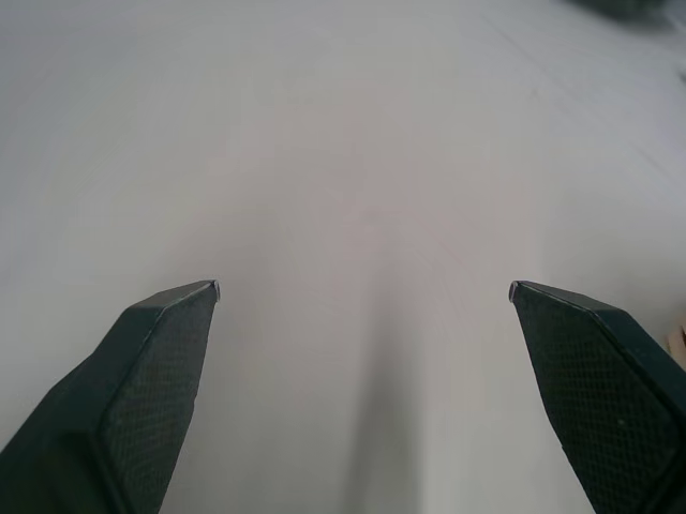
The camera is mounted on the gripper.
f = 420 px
the spot at (409,487) depth ... 0.134 meters
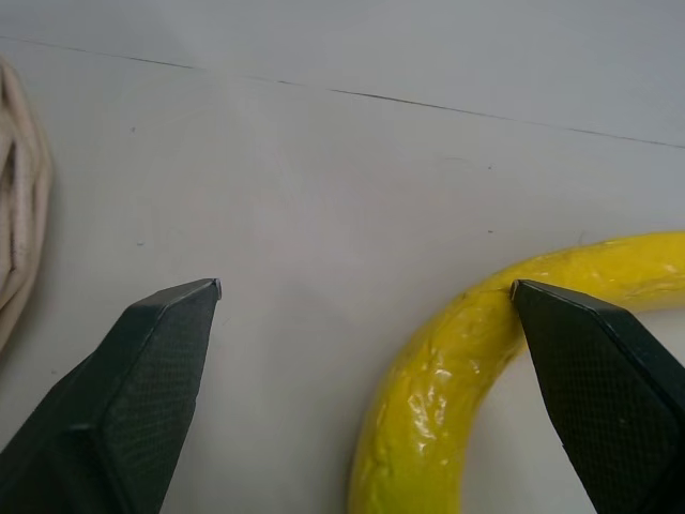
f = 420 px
the spot at (300,353) depth ... 0.116 meters
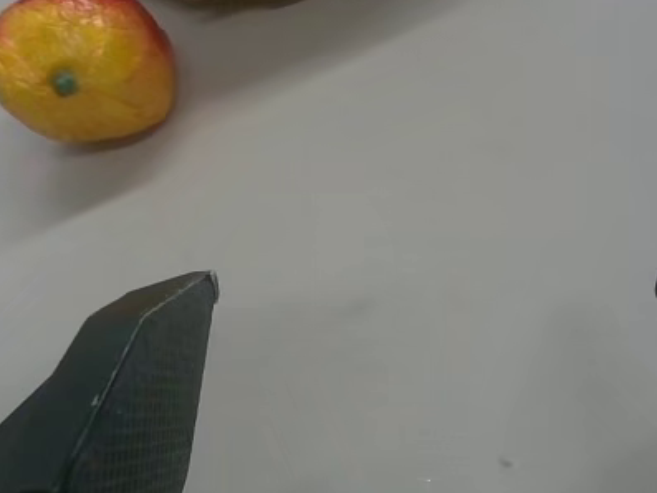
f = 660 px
the spot at (293,76) depth ... 0.230 meters
